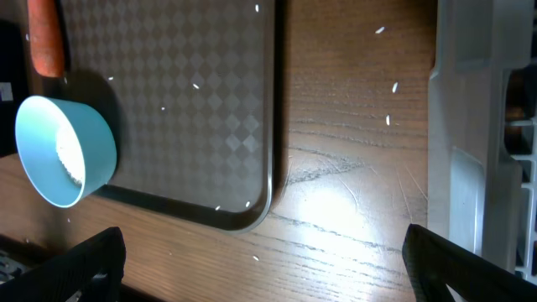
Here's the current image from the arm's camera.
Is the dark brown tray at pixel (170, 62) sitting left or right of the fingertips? Left
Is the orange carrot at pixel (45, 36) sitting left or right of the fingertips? Left
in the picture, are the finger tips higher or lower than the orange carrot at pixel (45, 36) Lower
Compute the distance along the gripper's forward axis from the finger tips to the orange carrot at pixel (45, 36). 24.0 centimeters
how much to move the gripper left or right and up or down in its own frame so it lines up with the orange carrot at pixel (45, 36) Left 23.8 centimeters / up 6.2 centimeters
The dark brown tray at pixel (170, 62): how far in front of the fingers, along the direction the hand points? 19.0 centimeters
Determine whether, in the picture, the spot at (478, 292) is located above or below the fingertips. Below
